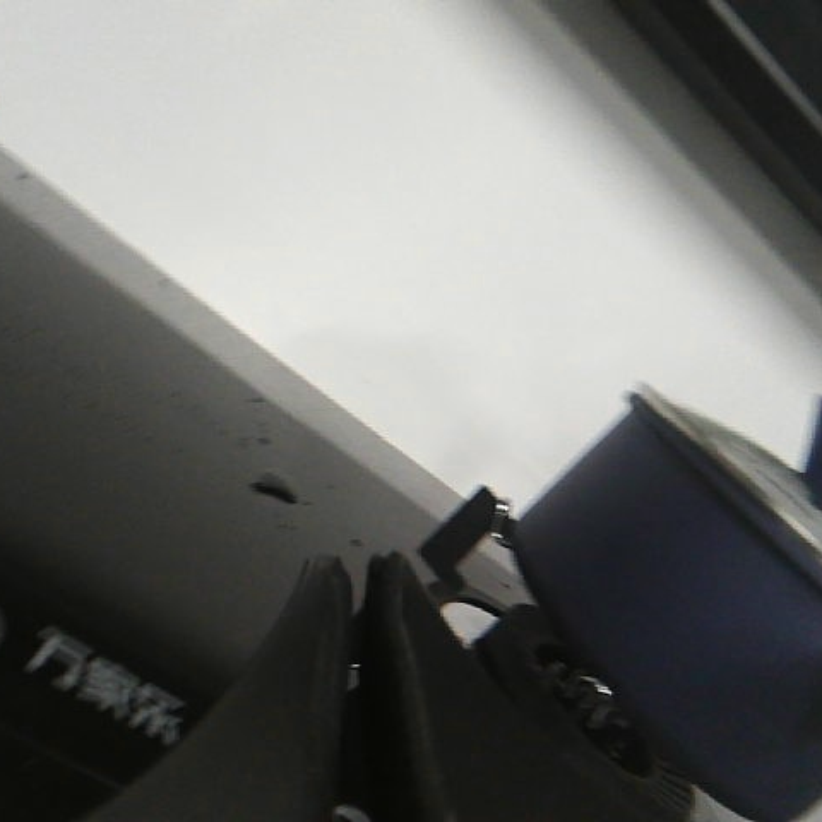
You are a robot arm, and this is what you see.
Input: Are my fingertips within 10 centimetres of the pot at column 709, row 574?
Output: no
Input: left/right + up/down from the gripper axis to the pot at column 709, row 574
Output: right: 12.2 centimetres, then down: 9.5 centimetres
